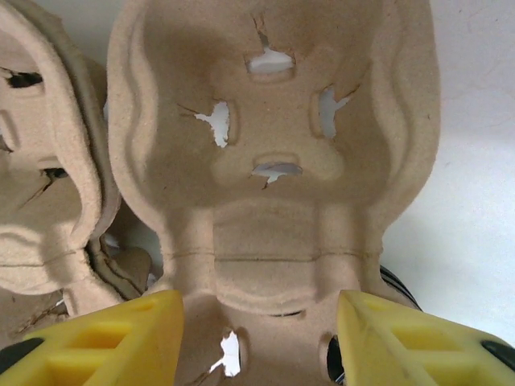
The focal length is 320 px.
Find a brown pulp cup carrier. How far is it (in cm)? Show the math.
Pixel: (260, 260)
Endpoints: (121, 192), (418, 192)
Span in the image = 418 - 121 = 297 px
Real span ≈ 9.4 cm
Distance from the camera = focal length · real span / span in the image = 320 · 9.4 / 297 = 10.1 cm
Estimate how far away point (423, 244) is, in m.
0.16
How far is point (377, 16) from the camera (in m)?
0.09
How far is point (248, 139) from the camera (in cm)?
14.5
